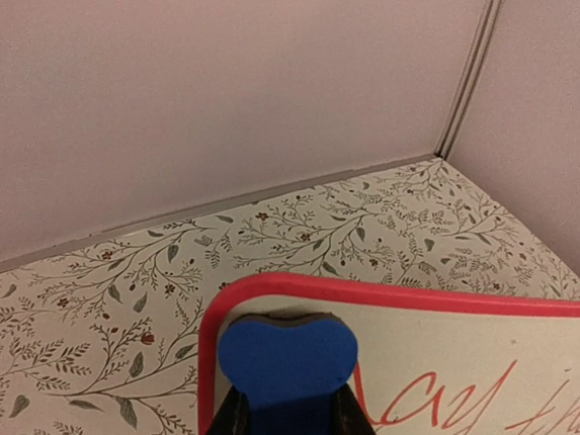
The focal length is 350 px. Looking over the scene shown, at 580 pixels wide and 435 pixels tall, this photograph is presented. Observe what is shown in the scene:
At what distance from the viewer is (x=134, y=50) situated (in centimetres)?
34.5

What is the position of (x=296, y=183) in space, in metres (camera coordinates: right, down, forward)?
(0.011, -0.059, 0.604)

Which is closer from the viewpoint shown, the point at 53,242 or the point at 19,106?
the point at 19,106

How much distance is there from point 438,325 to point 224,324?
0.237ft

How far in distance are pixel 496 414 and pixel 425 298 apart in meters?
0.081

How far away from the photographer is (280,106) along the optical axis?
0.507 m

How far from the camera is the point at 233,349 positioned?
8.3 centimetres

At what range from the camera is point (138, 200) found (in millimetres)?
474

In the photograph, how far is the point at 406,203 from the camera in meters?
0.604

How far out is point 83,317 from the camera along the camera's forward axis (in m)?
0.350

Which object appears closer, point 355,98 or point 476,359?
point 476,359

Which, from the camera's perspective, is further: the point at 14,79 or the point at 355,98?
the point at 355,98

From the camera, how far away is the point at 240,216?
0.520 meters

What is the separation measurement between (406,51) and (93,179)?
1.838ft

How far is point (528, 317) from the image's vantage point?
0.351 feet

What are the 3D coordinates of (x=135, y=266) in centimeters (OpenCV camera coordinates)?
(-20.4, 6.4, 42.1)

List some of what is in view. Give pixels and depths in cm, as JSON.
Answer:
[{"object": "red writing", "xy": [443, 410], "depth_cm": 11.7}, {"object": "blue eraser", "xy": [286, 364], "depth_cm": 8.3}]

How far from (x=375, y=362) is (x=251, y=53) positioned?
42.5 cm
